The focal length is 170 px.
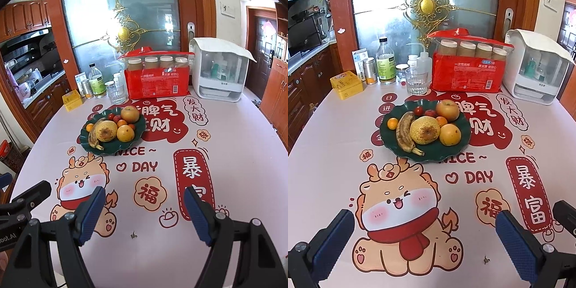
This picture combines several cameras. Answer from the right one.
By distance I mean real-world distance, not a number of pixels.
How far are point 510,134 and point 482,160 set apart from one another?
15.9 centimetres

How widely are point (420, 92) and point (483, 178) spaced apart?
1.254 ft

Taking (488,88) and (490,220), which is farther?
(488,88)

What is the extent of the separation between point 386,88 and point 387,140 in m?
0.32

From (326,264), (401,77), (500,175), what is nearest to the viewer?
(326,264)

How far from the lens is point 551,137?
0.50m

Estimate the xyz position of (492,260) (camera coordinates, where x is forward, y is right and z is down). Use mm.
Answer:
(247, 119, 214)

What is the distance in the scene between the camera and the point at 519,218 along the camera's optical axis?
12.05 inches

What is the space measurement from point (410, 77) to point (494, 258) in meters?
0.57

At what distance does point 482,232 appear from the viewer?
287 mm

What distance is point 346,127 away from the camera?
0.47m

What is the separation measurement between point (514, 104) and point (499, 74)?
0.13m

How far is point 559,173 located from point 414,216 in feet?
1.42

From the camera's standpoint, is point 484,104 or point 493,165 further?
point 484,104

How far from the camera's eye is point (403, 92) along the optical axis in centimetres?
61.2

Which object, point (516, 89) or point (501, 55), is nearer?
point (501, 55)

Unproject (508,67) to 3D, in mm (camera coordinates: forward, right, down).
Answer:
(602, 316, -327)

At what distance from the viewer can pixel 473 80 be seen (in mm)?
587

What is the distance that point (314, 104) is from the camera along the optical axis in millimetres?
1345

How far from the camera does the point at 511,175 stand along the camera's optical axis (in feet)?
1.25

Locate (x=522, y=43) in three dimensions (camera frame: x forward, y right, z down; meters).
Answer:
(0.475, 0.332, -0.381)

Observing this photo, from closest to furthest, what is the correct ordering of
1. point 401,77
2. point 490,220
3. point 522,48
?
point 490,220, point 522,48, point 401,77

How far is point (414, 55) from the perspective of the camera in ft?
2.08
